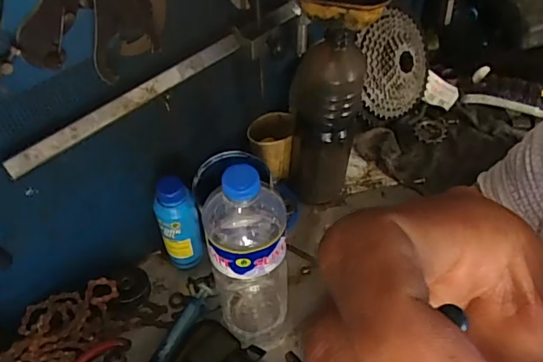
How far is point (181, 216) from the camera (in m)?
0.58
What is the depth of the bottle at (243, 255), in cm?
49.4
